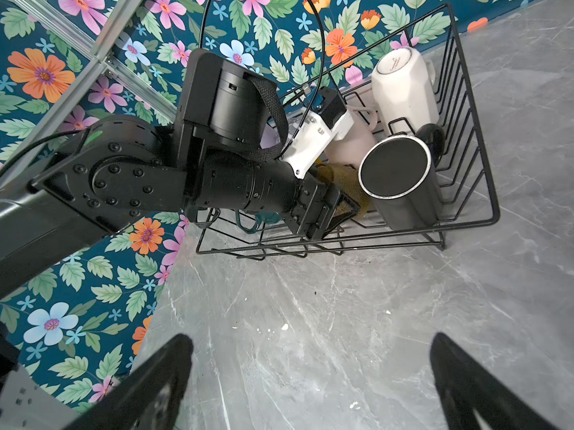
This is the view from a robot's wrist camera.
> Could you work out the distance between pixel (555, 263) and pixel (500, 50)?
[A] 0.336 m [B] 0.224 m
[A]
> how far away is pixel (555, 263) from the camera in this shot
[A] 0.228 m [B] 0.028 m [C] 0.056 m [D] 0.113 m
[A]
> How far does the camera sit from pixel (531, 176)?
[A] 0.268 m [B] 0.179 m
[A]
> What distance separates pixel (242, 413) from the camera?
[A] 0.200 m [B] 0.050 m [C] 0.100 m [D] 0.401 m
[D]
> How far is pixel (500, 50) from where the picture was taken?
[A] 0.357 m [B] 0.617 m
[A]
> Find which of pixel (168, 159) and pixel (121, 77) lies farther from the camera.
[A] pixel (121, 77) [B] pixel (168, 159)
[A]
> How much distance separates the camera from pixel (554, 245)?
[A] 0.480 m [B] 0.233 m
[B]
